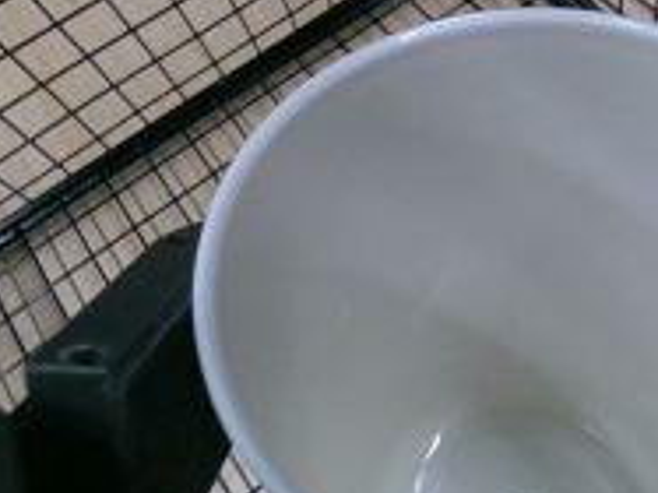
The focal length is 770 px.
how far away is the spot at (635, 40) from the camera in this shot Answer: ~77 millimeters.
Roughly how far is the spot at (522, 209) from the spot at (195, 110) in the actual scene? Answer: ~148 millimeters.
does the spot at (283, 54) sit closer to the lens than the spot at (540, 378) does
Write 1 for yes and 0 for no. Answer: 0
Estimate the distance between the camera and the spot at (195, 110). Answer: ~228 millimeters.
